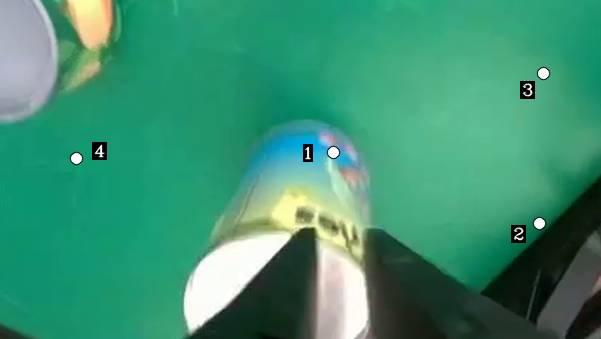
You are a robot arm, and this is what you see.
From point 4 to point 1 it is 16.9 centimeters.
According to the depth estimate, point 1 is 23.1 centimeters from the camera.
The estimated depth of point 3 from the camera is 22.9 centimeters.
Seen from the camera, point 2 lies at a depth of 26.1 centimeters.
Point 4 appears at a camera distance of 29.3 centimeters.
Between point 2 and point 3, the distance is 8.6 centimeters.
